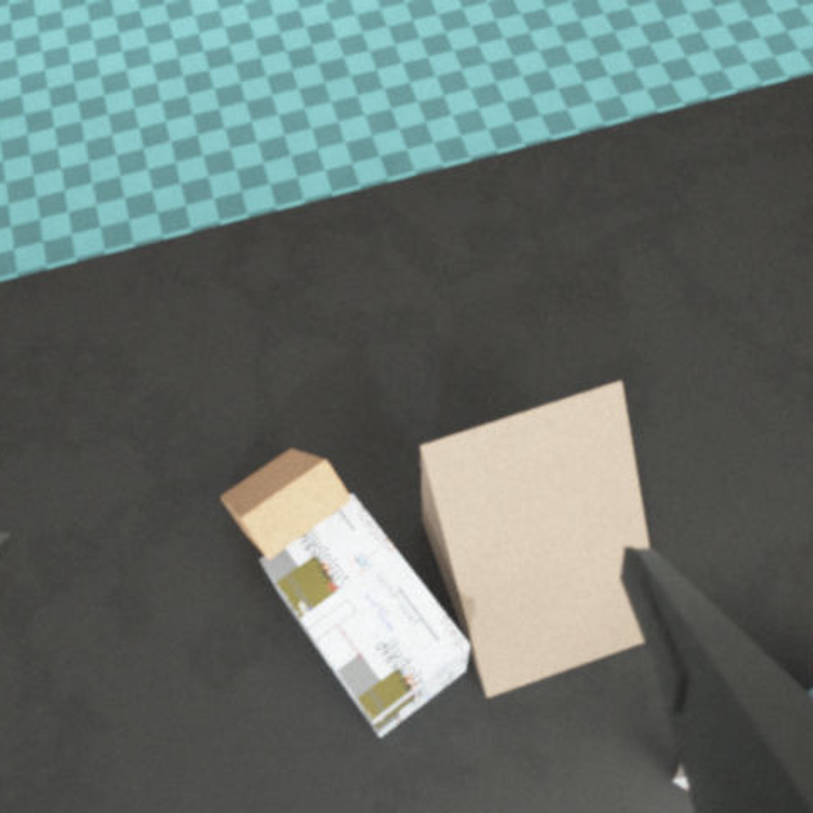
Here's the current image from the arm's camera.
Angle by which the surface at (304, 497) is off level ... 32 deg
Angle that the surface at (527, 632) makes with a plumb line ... 43 deg
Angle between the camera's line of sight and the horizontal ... 64 deg
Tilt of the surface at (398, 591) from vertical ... 90 deg
